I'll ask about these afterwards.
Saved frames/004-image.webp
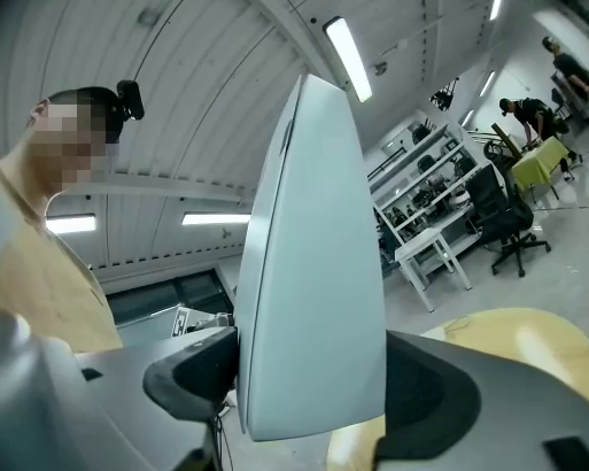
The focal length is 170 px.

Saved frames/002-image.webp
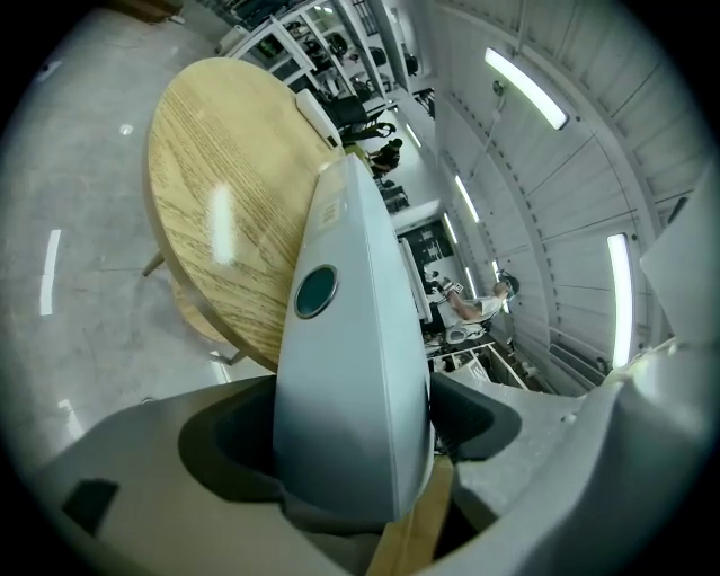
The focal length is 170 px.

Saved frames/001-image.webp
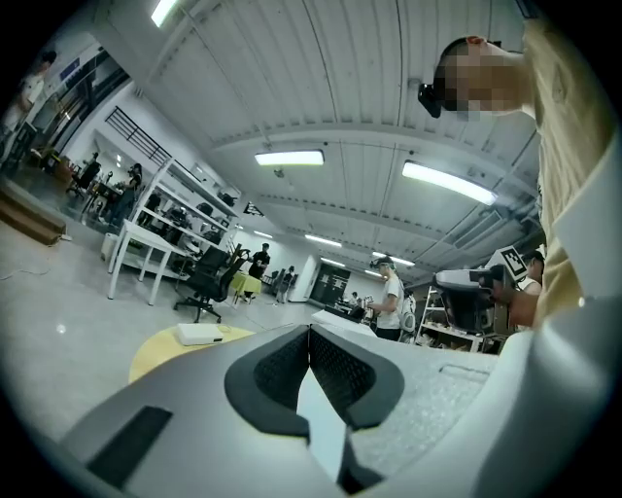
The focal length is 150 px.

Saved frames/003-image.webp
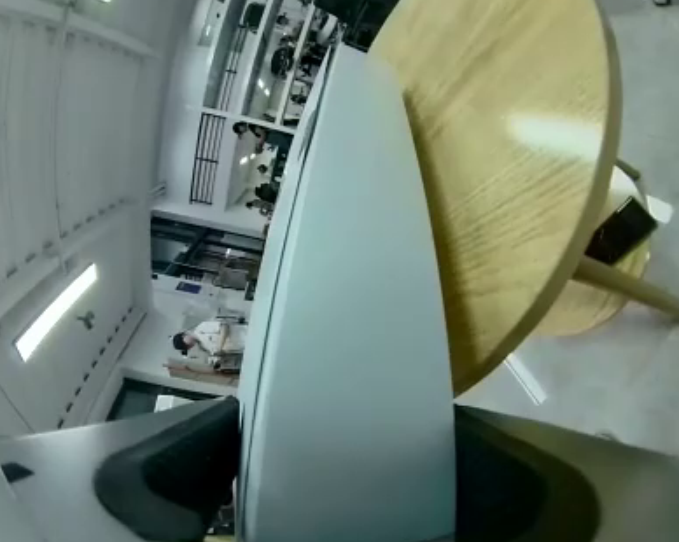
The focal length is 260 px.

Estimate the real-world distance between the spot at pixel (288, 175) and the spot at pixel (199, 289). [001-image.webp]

8.9 feet

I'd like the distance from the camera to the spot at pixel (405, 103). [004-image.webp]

8.7 feet

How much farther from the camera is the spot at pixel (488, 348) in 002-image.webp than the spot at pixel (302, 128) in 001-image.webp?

4.6 feet

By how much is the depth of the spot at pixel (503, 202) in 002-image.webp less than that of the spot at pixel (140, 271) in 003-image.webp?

3.6 feet

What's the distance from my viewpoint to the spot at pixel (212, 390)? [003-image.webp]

11.6 feet

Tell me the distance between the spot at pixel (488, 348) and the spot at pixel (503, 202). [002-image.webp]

10.2 feet

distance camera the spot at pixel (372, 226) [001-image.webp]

11.8 feet

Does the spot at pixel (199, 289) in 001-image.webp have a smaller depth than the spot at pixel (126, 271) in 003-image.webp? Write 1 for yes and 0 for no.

1

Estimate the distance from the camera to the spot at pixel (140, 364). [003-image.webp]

10.8 feet

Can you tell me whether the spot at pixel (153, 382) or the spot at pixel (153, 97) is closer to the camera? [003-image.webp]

the spot at pixel (153, 97)

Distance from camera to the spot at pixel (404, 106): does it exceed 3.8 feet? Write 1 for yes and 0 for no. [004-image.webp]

1

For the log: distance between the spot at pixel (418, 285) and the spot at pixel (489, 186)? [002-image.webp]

12.1 feet

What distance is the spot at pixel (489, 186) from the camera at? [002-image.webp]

9.3 feet

